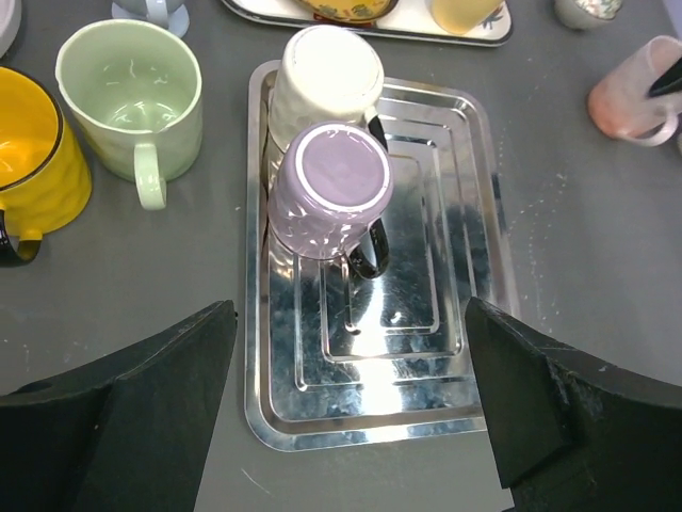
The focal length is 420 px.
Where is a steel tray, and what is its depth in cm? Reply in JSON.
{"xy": [356, 362], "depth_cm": 35.1}
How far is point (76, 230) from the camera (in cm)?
31.5
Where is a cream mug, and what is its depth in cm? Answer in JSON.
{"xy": [330, 75], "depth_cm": 32.0}
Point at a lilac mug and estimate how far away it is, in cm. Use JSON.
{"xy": [333, 189], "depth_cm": 29.2}
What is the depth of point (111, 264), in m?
0.316
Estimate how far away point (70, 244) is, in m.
0.311
